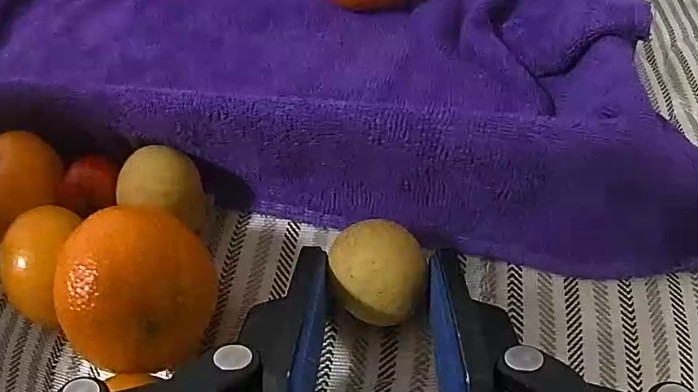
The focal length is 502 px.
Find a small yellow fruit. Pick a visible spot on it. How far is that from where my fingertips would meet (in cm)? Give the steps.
Where the fingertips would meet: pixel (380, 273), depth ≈ 12.9 cm
Small yellow fruit: pixel (377, 271), depth ≈ 10.9 cm
Ahead = object depth - fingertip depth = 10.9 - 12.9 = -2.0 cm
Right of the fingertips ≈ -0.1 cm
Down from the fingertips ≈ -0.6 cm
Total distance = √(ahead² + right² + down²) = √((-2.0)² + (-0.1)² + (-0.6)²) = 2.1 cm
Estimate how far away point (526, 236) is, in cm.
12.6
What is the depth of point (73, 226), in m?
0.12
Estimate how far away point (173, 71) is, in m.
0.19
